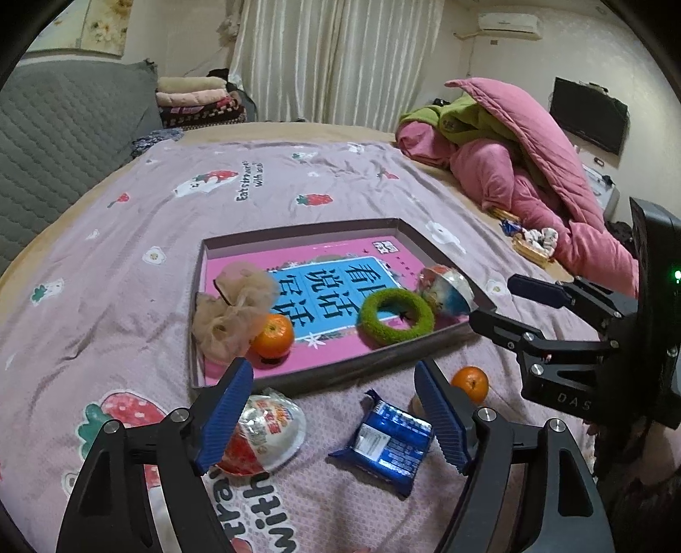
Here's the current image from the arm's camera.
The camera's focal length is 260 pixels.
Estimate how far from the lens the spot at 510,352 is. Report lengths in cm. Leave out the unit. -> 24.2
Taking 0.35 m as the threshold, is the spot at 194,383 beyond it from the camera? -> no
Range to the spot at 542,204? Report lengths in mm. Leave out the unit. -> 511
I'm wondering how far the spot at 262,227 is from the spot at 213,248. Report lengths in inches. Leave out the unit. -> 4.0
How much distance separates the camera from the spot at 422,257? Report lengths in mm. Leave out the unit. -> 359
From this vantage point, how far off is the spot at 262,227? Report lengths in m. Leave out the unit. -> 0.402
